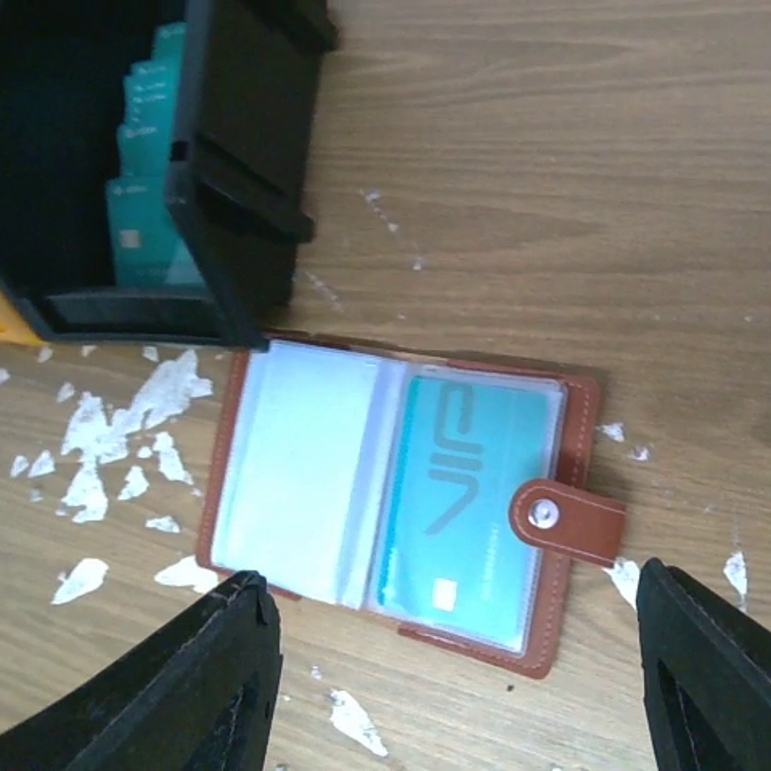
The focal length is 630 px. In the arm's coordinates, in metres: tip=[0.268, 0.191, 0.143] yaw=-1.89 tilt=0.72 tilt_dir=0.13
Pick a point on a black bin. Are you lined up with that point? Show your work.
Black bin: at (37, 159)
Spot straight below the gripper: (584, 549)
Offset right in the image ≈ -0.218 m
Offset up in the image ≈ 0.161 m
Image right, in the arm's axes = (cos(yaw), sin(yaw)) = (cos(-1.89), sin(-1.89)) = (-0.314, -0.949)
Image up, in the arm's axes = (-sin(yaw), cos(yaw)) = (0.949, -0.314)
Move = offset right × image right + offset up × image up = -0.218 × (-0.314, -0.949) + 0.161 × (0.949, -0.314) = (0.221, 0.156) m
Target = tip + move = (0.268, 0.191) + (0.221, 0.156) = (0.489, 0.347) m
Distance to move = √(0.221² + 0.156²) = 0.271 m
Lined up (within 0.02 m)? 0.271 ≥ 0.02, so no
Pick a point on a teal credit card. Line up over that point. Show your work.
Teal credit card: at (455, 571)
Spot straight below the gripper: (584, 549)
Offset right in the image ≈ -0.048 m
Offset up in the image ≈ -0.010 m
Image right, in the arm's axes = (cos(yaw), sin(yaw)) = (cos(-1.89), sin(-1.89)) = (-0.314, -0.949)
Image up, in the arm's axes = (-sin(yaw), cos(yaw)) = (0.949, -0.314)
Move = offset right × image right + offset up × image up = -0.048 × (-0.314, -0.949) + (-0.010) × (0.949, -0.314) = (0.006, 0.049) m
Target = tip + move = (0.268, 0.191) + (0.006, 0.049) = (0.274, 0.240) m
Distance to move = √(0.006² + 0.049²) = 0.049 m
Already lined up (within 0.02 m)? 0.049 ≥ 0.02, so no
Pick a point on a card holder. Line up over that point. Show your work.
Card holder: at (309, 493)
Spot straight below the gripper: (584, 549)
Offset right in the image ≈ -0.108 m
Offset up in the image ≈ 0.019 m
Image right, in the arm's axes = (cos(yaw), sin(yaw)) = (cos(-1.89), sin(-1.89)) = (-0.314, -0.949)
Image up, in the arm's axes = (-sin(yaw), cos(yaw)) = (0.949, -0.314)
Move = offset right × image right + offset up × image up = -0.108 × (-0.314, -0.949) + 0.019 × (0.949, -0.314) = (0.052, 0.097) m
Target = tip + move = (0.268, 0.191) + (0.052, 0.097) = (0.320, 0.288) m
Distance to move = √(0.052² + 0.097²) = 0.110 m
Already lined up (within 0.02 m)? 0.110 ≥ 0.02, so no
